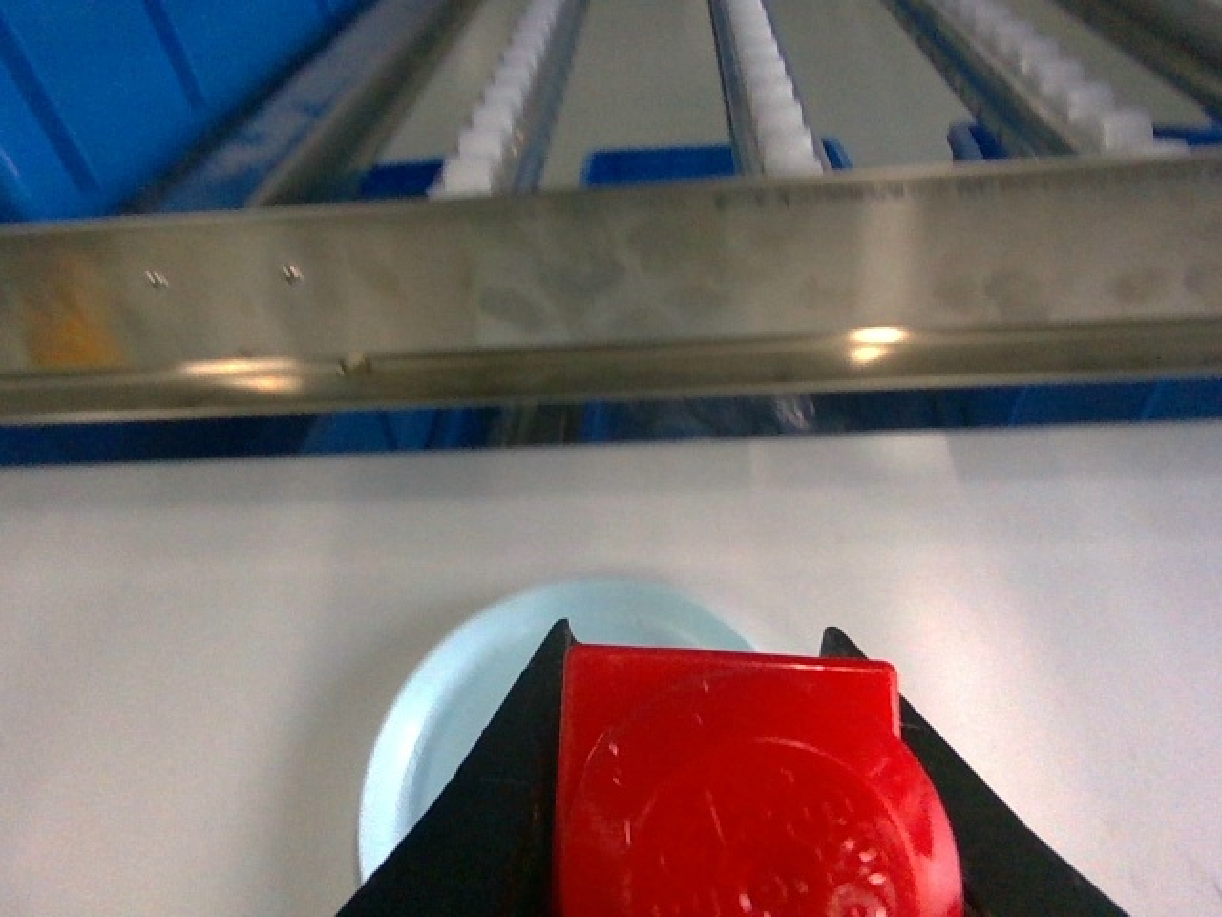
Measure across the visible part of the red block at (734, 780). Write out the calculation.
Physical size ≈ 3.2 cm
Edges: (558, 780), (928, 780)
Size in pixels = 928 - 558 = 370 px
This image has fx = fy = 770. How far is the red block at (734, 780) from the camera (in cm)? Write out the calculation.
Distance = focal length × physical size / size in pixels = 770 × 3.2 / 370 = 6.7 cm
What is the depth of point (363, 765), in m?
0.34
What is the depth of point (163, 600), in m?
0.40
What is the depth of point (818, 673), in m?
0.07
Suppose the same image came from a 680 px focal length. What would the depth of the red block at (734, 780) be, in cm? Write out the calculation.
Distance = focal length × physical size / size in pixels = 680 × 3.2 / 370 = 5.9 cm
